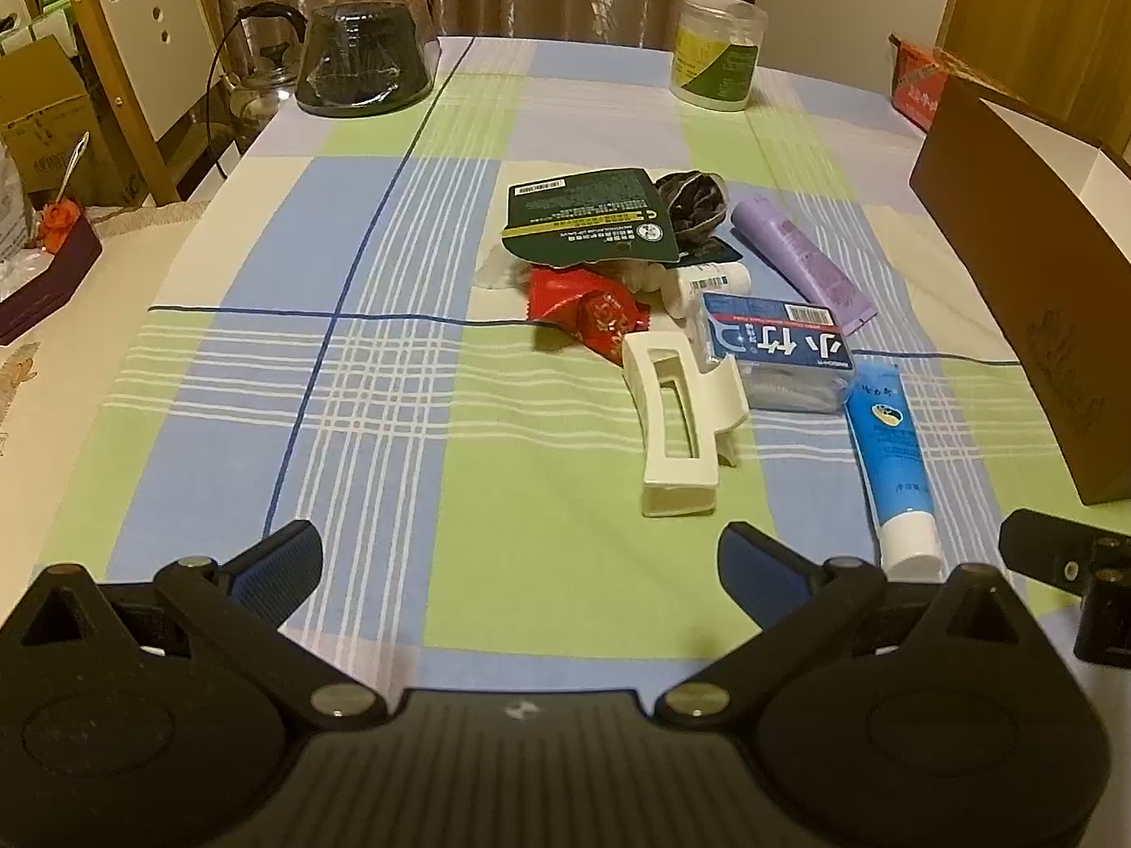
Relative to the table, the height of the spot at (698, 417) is 2.6 centimeters.
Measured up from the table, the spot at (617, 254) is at 3.7 centimeters.
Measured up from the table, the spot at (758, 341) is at 2.8 centimeters.
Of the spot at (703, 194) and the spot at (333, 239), the spot at (333, 239) is lower.
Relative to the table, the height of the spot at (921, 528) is 2.8 centimeters.
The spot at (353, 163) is 0.0 centimeters above the table.
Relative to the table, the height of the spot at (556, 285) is 2.7 centimeters.
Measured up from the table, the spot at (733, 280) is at 2.0 centimeters.
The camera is 22.5 centimeters above the table.
